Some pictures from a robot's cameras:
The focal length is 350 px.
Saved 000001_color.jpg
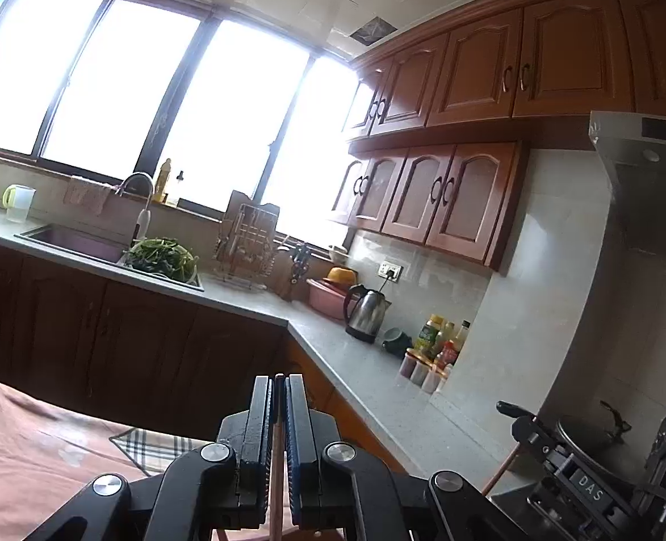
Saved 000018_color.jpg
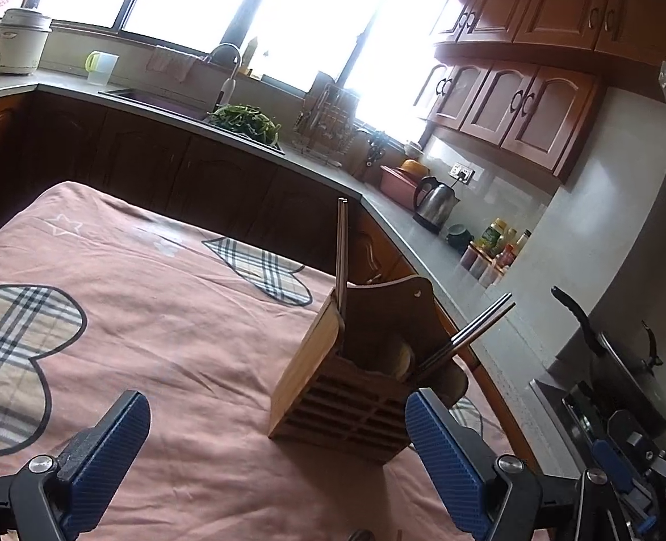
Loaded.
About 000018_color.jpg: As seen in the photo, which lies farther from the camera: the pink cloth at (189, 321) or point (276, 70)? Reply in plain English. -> Point (276, 70) is the more distant one.
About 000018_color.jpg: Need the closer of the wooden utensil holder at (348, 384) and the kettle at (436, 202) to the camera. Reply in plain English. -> The wooden utensil holder is nearer.
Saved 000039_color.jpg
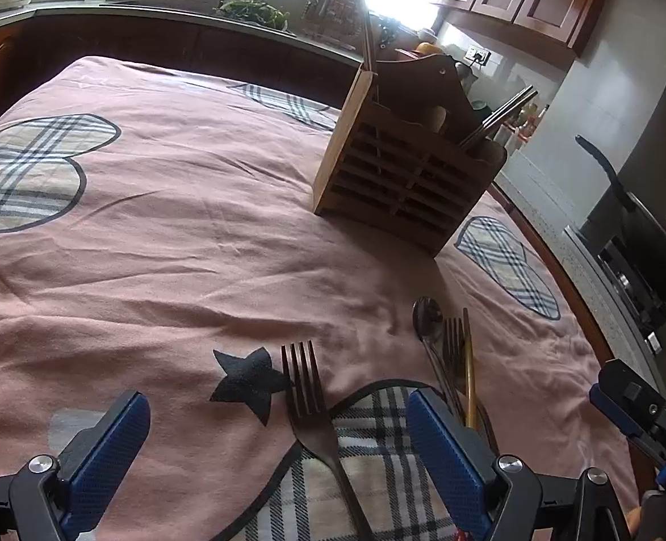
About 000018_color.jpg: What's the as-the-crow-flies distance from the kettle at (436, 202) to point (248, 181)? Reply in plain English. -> 0.85 metres or so.
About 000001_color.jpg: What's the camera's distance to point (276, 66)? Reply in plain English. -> Estimated at 1.88 metres.
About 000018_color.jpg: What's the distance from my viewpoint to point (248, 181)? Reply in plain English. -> 1.31 metres.
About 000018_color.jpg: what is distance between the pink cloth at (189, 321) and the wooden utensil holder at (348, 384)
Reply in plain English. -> They're about 0.20 metres apart.
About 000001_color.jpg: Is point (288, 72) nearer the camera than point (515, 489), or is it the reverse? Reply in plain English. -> Closer: point (515, 489)
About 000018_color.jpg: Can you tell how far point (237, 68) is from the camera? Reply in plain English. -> About 1.45 metres.
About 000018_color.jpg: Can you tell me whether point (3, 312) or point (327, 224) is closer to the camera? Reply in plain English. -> Point (3, 312), by the look of it.
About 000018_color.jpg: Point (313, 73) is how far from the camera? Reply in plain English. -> Approximately 1.81 metres.
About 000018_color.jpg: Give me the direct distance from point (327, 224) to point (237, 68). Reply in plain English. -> The distance is about 0.88 metres.
